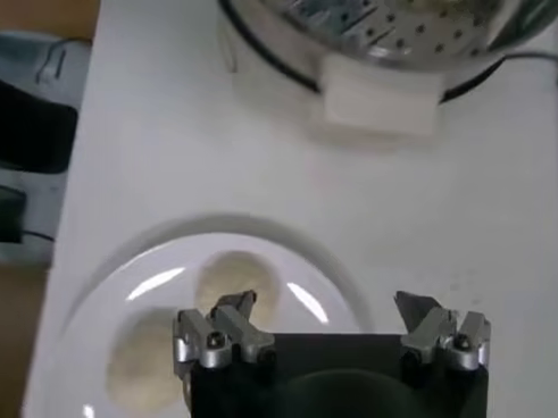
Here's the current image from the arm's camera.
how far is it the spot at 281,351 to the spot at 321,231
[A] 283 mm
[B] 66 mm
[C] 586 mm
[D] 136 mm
[A] 283 mm

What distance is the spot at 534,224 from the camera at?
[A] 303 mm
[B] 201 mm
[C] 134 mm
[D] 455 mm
[D] 455 mm

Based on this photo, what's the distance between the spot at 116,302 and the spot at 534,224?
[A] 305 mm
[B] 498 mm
[B] 498 mm

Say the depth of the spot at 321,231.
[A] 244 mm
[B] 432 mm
[B] 432 mm

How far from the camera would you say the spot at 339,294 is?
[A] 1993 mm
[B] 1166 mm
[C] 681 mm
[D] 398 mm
[D] 398 mm

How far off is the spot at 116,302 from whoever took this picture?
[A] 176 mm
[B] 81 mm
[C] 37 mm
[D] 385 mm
[D] 385 mm

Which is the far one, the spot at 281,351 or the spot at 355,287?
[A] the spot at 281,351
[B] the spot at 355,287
[B] the spot at 355,287

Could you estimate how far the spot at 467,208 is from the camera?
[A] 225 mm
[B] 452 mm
[B] 452 mm

